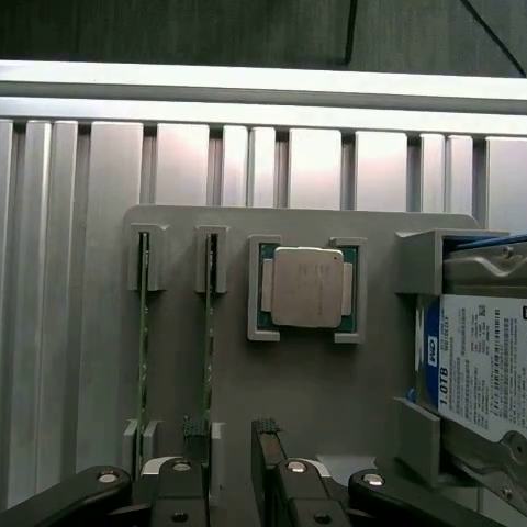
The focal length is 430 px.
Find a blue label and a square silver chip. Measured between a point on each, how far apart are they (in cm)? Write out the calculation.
Blue label: pixel (433, 315), depth ≈ 22.2 cm
Square silver chip: pixel (309, 273), depth ≈ 23.5 cm
Difference in the image plane ≈ 6.5 cm
Depth difference = 23.5 - 22.2 = 1.3 cm
Total distance = sqrt(difference in the image plane^2 + depth difference^2) = sqrt(6.5^2 + 1.3^2) = 6.6 cm
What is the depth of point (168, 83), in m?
0.261
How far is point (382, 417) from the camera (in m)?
0.247
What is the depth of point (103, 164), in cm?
25.8
